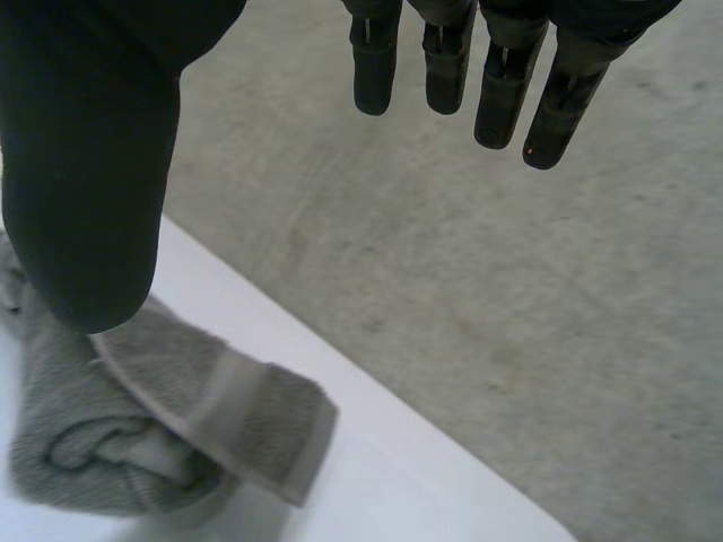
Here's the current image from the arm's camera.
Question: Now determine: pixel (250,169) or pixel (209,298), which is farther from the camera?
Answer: pixel (250,169)

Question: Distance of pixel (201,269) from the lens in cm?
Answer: 70.1

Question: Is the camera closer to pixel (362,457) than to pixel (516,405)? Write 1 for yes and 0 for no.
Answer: 1

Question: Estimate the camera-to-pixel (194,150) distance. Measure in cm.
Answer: 76.3

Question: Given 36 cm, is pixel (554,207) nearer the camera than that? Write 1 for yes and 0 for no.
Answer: 0

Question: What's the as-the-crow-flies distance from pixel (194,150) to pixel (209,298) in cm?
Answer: 28.2

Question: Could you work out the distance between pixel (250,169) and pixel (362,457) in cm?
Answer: 47.8

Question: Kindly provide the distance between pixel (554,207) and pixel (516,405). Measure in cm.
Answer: 30.0

